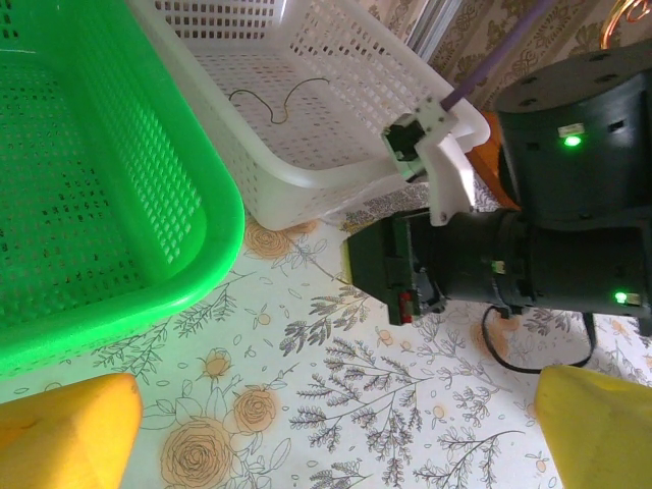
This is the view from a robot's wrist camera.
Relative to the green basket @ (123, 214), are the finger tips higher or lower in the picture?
Lower.
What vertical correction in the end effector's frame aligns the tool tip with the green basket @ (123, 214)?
3.8 centimetres down.
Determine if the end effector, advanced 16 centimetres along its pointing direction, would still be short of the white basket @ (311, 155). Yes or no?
Yes.
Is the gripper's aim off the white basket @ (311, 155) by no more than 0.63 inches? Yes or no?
No.
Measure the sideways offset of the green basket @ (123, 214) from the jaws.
15.8 centimetres left.
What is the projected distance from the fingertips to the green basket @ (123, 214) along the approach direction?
20.9 centimetres.
